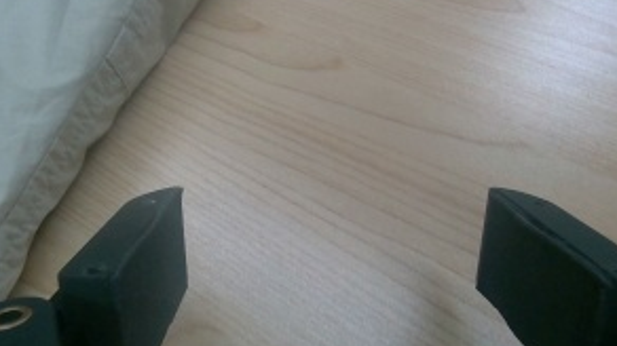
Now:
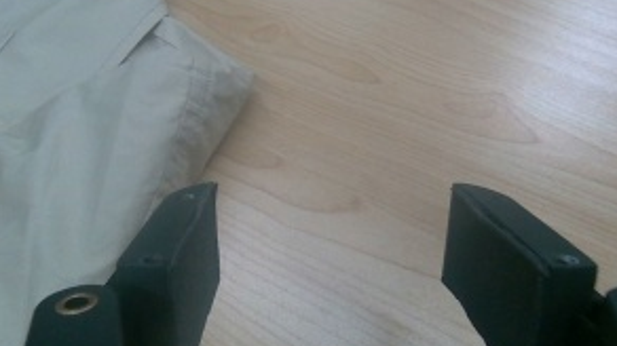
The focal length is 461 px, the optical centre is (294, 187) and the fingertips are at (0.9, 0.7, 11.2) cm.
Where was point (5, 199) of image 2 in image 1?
out of view
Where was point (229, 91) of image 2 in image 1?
out of view
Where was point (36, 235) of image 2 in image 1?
out of view
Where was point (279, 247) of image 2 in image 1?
[260, 101]
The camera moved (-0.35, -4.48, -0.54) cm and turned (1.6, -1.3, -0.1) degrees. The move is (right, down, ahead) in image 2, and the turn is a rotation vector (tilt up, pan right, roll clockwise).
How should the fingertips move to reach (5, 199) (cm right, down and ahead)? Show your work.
Same point in image 1: out of view, so can't triangulate
Depth by eye ≈ 13.7 cm
Right of the camera = (x - centre x) * depth / focal length = (5 - 294) * 13.7 / 461 = -8.6 cm
Down from the camera = (y - centre y) * depth / focal length = (199 - 187) * 13.7 / 461 = 0.4 cm
From the fingertips = (right, down, depth) - fingertips = (-8.6, 0.4, 13.7) - (0.9, 0.7, 11.2) = (-9.5, -0.3, 2.5) cm
Between the fingers? no
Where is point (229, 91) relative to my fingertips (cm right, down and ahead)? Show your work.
Same point in image 1: out of view, so can't triangulate
Depth by eye ≈ 16.2 cm
Right of the camera = (x - centre x) * depth / focal length = (229 - 294) * 16.2 / 461 = -2.3 cm
Down from the camera = (y - centre y) * depth / focal length = (91 - 187) * 16.2 / 461 = -3.4 cm
From the fingertips = (right, down, depth) - fingertips = (-2.3, -3.4, 16.2) - (0.9, 0.7, 11.2) = (-3.2, -4.1, 5.0) cm
Between the fingers? no
